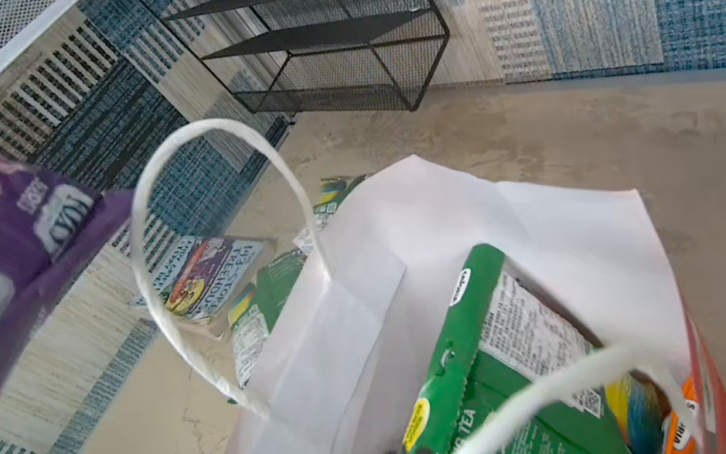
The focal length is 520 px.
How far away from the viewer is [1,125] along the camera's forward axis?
68.5cm

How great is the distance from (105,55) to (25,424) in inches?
18.89

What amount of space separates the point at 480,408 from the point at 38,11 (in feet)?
2.29

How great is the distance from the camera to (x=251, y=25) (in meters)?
0.84

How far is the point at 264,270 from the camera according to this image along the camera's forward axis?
2.141 ft

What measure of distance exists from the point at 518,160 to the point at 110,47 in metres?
0.59

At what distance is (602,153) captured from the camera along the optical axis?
1.714 ft

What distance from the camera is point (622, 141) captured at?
1.694 ft

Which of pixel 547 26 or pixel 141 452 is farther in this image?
pixel 141 452

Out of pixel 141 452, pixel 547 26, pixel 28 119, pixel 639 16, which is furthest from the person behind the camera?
pixel 28 119

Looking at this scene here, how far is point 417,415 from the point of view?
23.5cm

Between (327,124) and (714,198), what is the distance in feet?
1.86

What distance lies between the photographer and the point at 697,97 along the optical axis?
494mm

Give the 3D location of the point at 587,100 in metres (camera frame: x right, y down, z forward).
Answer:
(0.259, -0.136, 0.573)

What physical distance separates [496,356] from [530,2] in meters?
0.47

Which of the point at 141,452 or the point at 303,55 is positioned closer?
the point at 141,452

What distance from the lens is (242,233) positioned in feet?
2.62

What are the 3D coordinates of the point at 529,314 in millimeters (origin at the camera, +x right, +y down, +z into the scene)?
(85, 41, 263)

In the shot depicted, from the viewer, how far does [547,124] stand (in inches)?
23.11

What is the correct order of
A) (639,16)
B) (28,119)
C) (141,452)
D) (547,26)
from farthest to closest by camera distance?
(28,119)
(141,452)
(547,26)
(639,16)

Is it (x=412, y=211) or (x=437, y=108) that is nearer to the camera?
(x=412, y=211)

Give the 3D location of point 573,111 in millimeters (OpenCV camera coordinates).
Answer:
(243, -124, 574)

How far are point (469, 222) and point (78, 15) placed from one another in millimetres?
698
